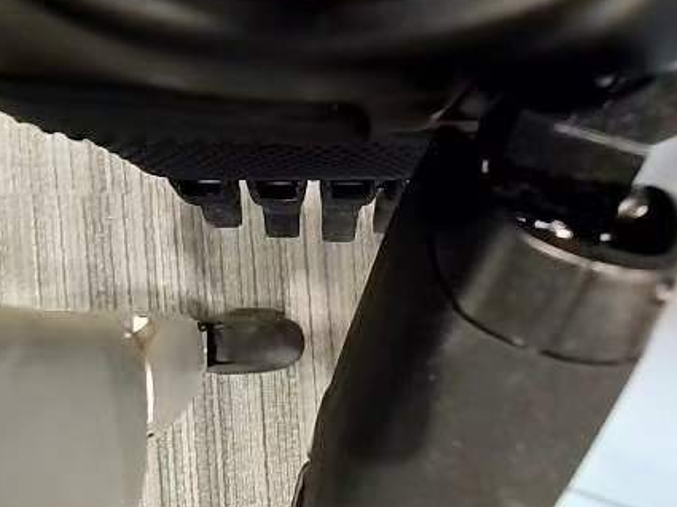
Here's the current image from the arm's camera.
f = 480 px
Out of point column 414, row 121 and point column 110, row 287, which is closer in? point column 414, row 121
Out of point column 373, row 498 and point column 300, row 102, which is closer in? point column 300, row 102
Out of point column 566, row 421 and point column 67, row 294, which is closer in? point column 566, row 421
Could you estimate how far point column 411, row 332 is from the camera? 3.0 inches
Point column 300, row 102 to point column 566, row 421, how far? 2.3 inches
